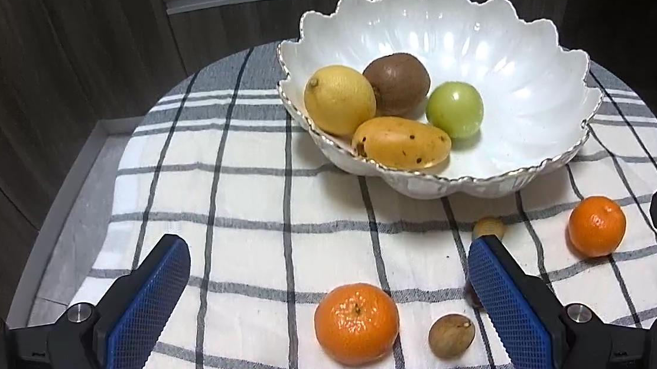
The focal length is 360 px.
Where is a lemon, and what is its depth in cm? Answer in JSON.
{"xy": [340, 100], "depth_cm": 26.4}
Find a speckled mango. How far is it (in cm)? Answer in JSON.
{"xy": [402, 143], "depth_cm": 25.0}
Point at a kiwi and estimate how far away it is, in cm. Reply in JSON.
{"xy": [397, 84], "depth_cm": 29.4}
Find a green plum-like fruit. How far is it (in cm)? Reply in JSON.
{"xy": [455, 110], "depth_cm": 27.3}
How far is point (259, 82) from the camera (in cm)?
40.1
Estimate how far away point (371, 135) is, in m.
0.257
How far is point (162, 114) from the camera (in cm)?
37.2
